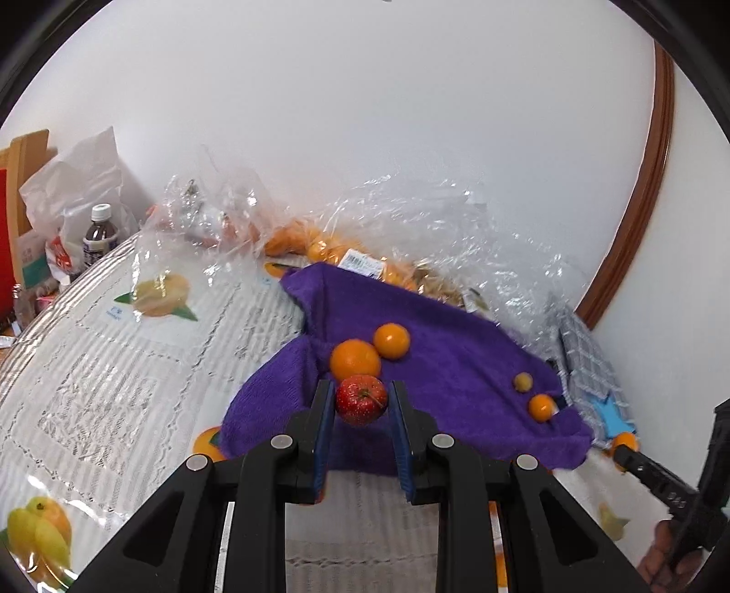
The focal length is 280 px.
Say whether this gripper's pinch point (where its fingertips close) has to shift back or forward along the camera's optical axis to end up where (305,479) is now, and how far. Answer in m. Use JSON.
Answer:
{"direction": "back", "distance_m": 0.064}

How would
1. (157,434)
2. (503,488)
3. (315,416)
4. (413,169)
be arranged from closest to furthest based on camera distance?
(503,488), (315,416), (157,434), (413,169)

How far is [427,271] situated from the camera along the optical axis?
0.43 meters

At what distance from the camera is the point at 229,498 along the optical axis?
0.06m

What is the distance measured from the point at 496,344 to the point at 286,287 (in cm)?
28.9

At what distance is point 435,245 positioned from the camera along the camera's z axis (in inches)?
16.91

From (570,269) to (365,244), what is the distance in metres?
0.31

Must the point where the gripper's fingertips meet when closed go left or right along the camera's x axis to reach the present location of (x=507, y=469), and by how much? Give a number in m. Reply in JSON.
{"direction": "right", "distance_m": 0.043}

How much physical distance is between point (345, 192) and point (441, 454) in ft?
1.30

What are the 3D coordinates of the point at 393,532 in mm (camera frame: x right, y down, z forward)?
(20, 133, 135)

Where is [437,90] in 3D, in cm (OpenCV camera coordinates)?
(12.9, -38.3, 34.6)

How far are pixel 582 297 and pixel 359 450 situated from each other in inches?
30.51

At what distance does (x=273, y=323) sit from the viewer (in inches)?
10.06

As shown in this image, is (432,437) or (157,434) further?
(157,434)

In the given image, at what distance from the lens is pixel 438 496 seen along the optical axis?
0.211 ft

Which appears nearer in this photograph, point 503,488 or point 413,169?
point 503,488

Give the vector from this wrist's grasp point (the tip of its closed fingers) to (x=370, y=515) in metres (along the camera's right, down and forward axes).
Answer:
(0.006, 0.087, 0.011)

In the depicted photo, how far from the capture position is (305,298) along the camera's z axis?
0.782ft

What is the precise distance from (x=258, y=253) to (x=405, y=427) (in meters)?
0.29

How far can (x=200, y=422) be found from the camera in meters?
0.15

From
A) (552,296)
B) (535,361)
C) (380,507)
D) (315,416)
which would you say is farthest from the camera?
(552,296)

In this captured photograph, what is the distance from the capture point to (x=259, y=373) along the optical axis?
0.540ft

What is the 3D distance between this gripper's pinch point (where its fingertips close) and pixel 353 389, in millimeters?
19

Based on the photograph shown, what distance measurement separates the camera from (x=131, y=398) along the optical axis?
0.13 m

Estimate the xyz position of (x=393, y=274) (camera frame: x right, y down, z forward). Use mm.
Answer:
(45, -59, 384)

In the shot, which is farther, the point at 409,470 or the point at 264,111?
the point at 264,111

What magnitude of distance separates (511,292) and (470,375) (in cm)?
18.8
